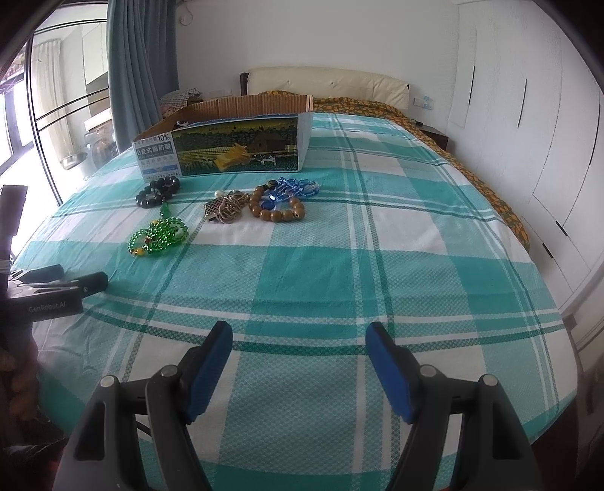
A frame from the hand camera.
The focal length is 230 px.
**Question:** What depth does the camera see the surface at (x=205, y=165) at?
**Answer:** The surface at (x=205, y=165) sits about 30.5 centimeters away.

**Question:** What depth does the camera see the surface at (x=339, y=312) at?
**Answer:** The surface at (x=339, y=312) sits about 15.6 centimeters away.

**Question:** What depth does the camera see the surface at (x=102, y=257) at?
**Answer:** The surface at (x=102, y=257) sits about 19.5 centimeters away.

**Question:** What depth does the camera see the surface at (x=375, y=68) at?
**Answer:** The surface at (x=375, y=68) sits about 169.2 centimeters away.

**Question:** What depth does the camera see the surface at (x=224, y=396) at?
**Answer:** The surface at (x=224, y=396) sits about 11.4 centimeters away.

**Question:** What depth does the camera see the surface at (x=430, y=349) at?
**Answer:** The surface at (x=430, y=349) sits about 13.2 centimeters away.

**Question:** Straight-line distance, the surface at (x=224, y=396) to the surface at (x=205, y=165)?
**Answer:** Best guess: 30.6 centimeters.

